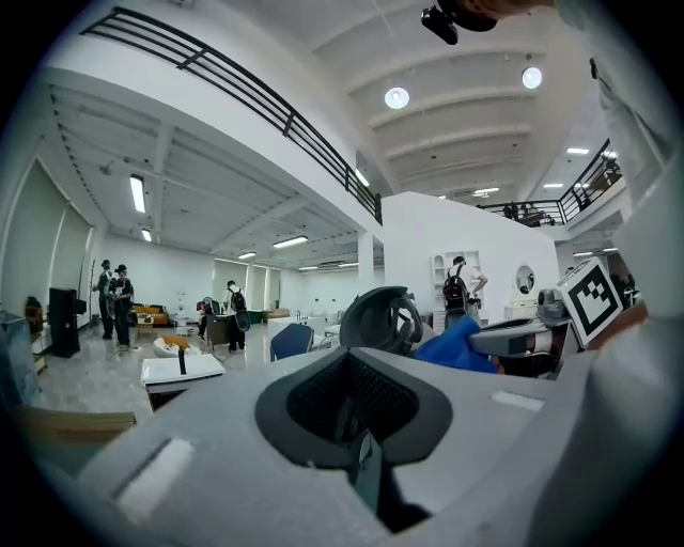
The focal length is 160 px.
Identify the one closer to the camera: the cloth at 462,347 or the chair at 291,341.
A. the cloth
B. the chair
A
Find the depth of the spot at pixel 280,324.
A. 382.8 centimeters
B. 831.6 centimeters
A
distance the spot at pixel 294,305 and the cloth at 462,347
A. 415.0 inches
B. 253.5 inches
B
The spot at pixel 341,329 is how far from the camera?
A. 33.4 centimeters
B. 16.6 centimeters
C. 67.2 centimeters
A
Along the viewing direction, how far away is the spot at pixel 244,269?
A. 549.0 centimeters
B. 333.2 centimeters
A
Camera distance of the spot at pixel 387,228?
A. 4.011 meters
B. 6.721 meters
A
